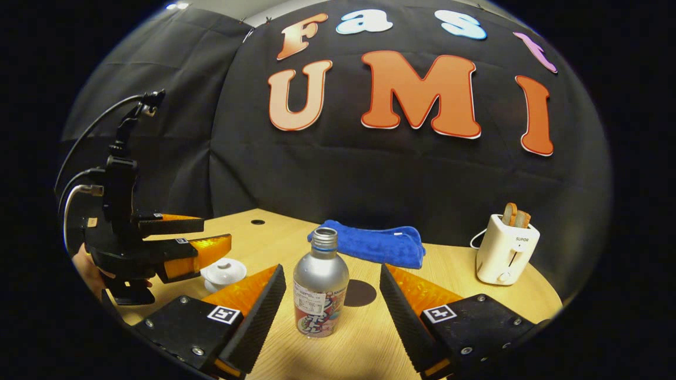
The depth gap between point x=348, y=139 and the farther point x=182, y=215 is 0.117 m.
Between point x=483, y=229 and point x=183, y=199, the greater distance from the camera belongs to point x=183, y=199.
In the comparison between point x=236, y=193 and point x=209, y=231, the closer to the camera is point x=209, y=231.
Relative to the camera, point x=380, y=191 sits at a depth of 0.552 m.
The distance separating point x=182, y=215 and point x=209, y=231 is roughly 0.395 m.
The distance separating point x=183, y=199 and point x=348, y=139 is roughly 0.785 m.
